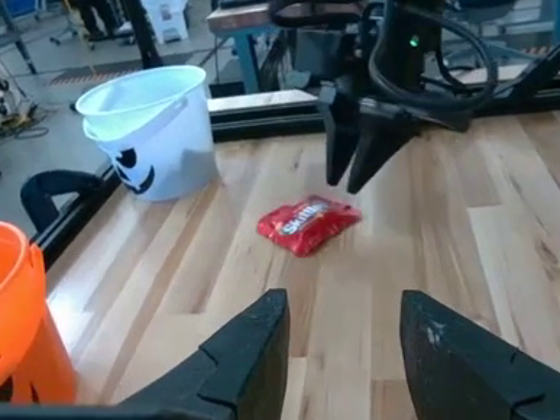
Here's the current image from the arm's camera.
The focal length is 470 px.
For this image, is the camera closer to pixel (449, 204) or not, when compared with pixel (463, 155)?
Yes

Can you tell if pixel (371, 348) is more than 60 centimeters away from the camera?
No

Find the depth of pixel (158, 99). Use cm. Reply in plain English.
It's about 56.3 centimeters away.

